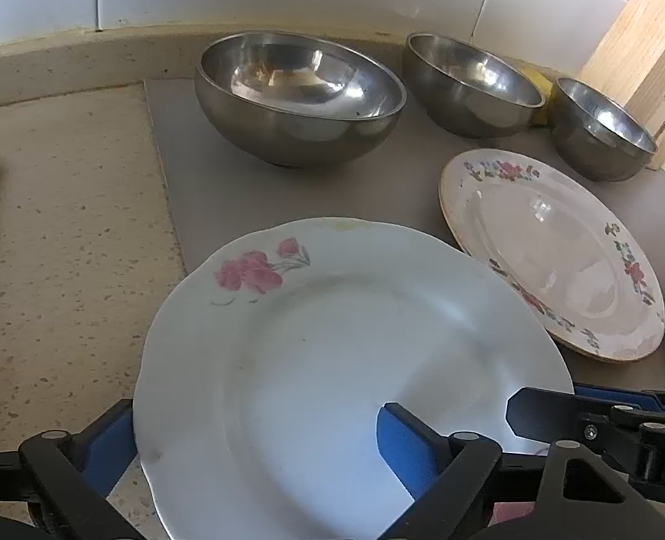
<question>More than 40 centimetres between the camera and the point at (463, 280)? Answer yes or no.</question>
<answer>No</answer>
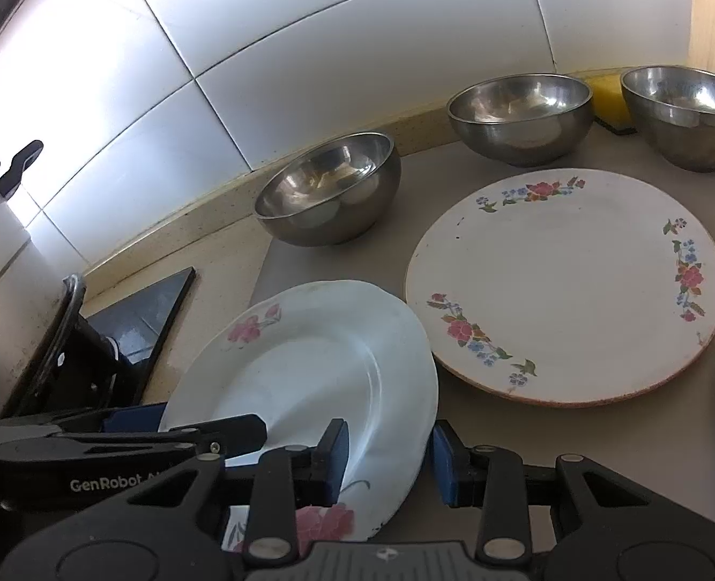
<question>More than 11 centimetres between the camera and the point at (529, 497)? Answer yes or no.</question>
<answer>No</answer>
